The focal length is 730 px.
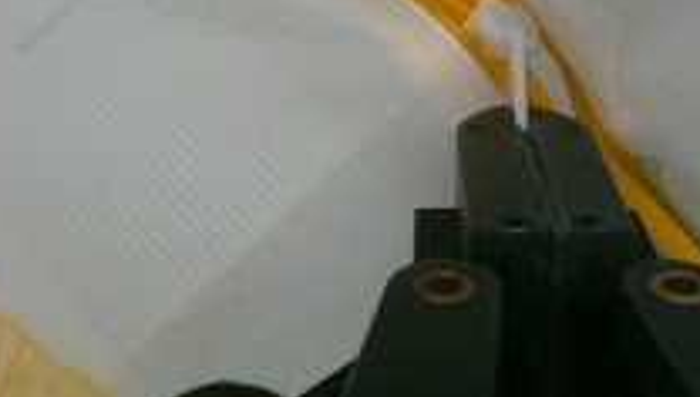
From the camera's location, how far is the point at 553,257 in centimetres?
7.5

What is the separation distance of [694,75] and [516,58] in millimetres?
38

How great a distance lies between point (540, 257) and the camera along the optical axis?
7.5 centimetres

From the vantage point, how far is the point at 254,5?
0.402 ft

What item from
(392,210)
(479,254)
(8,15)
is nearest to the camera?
(479,254)

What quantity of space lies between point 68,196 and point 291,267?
0.125 ft

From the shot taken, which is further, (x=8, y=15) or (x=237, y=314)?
(x=8, y=15)

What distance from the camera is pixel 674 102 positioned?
0.375 feet

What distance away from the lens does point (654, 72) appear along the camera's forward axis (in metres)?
0.116

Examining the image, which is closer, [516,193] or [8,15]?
[516,193]

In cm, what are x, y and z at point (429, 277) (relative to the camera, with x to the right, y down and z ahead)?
(0.8, 0.8, 7.2)

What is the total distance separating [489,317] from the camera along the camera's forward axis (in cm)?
6.6

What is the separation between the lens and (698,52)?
11.5cm

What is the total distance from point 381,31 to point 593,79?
3.7 cm

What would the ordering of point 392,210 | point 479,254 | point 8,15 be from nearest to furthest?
point 479,254, point 392,210, point 8,15

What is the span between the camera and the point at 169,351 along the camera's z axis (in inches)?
4.37

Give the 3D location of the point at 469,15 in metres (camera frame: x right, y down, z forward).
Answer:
(0.018, -0.027, 0.105)

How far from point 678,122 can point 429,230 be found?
2.15 inches

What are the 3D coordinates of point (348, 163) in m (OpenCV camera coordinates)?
(0.000, -0.006, 0.112)

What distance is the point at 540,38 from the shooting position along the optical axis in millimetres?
107

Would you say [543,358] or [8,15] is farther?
[8,15]
